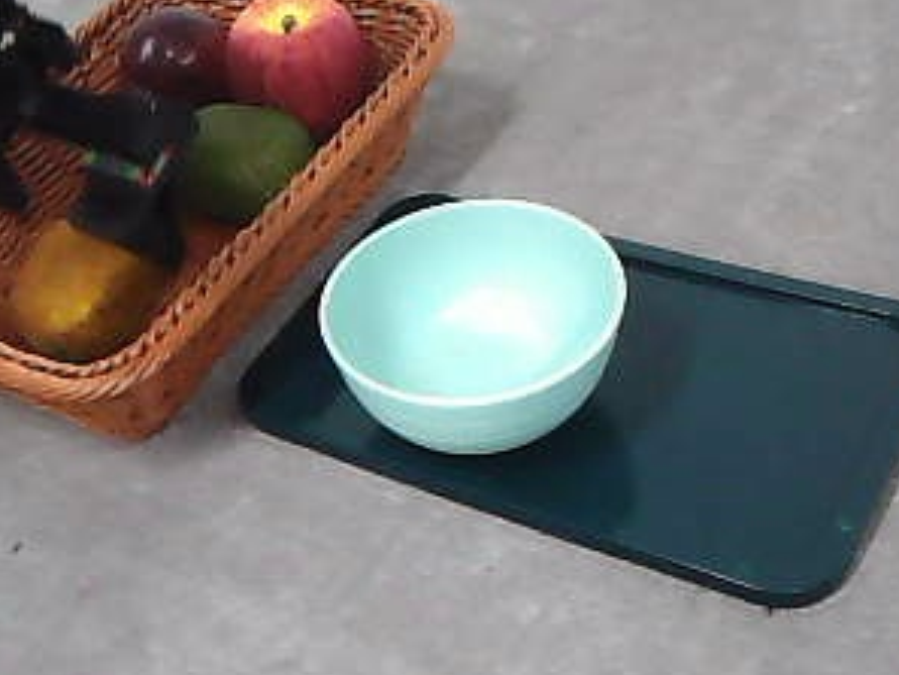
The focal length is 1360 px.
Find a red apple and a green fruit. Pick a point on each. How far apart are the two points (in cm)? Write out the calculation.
Red apple: pixel (301, 55), depth ≈ 64.2 cm
Green fruit: pixel (246, 149), depth ≈ 62.5 cm
Offset across the image ≈ 5.4 cm
Depth offset = 64.2 - 62.5 = 1.7 cm
Distance = √(offset across the image² + depth offset²) = √(5.4² + 1.7²) = 5.7 cm
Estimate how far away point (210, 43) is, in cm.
67.2
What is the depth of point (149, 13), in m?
0.69
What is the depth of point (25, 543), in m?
0.57
